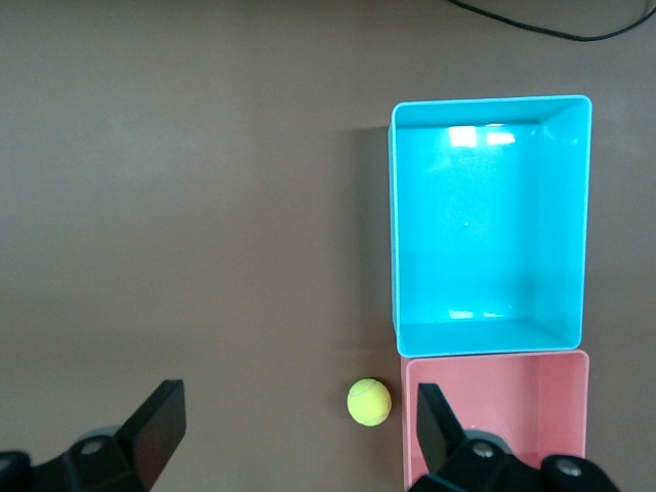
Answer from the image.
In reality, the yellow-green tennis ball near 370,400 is 66 millimeters wide.
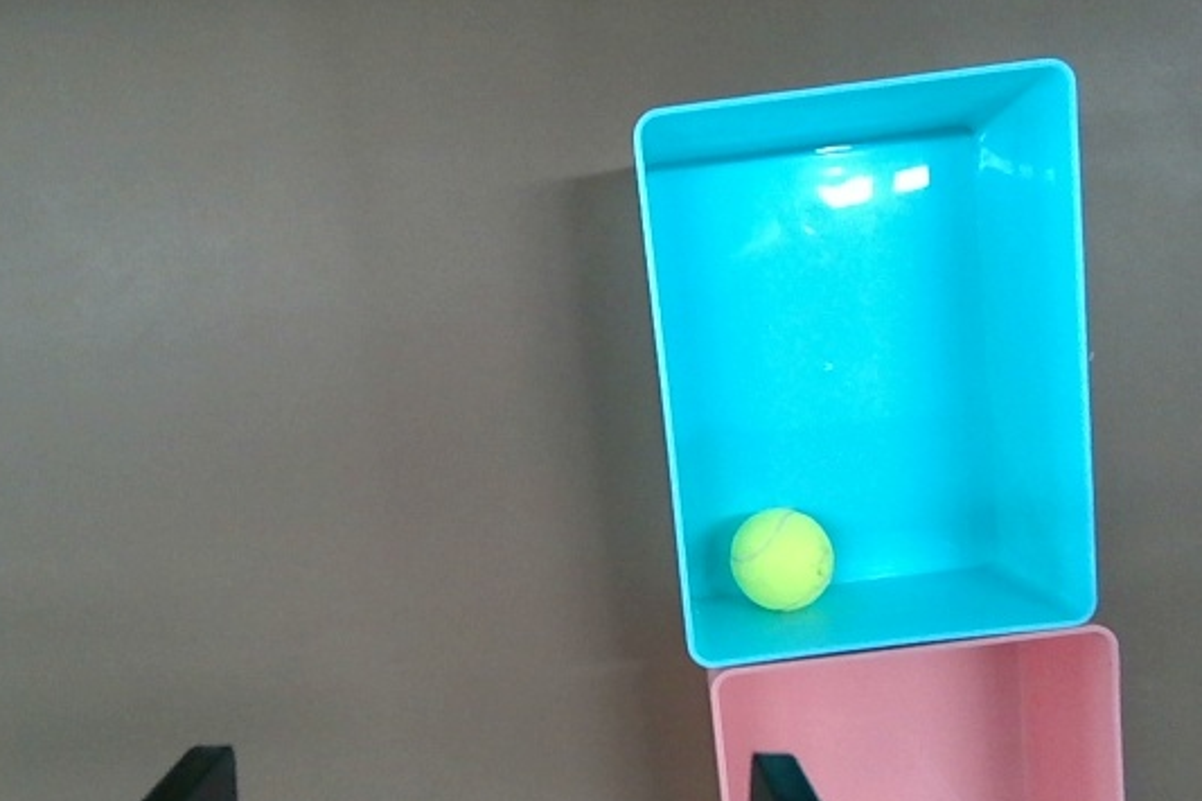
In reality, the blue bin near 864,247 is 251 millimeters wide.
